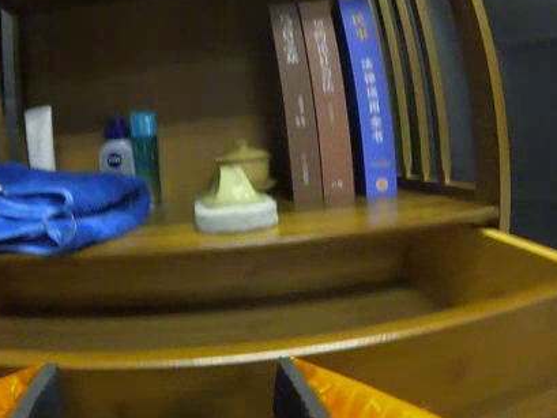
Is the spot at pixel (290, 241) at a shallower depth than the spot at pixel (245, 278)?

yes

Farther one, the folded blue towel or the spot at pixel (426, 91)?

the spot at pixel (426, 91)

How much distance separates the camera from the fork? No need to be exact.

no fork in this image

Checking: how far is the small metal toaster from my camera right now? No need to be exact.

small metal toaster not found

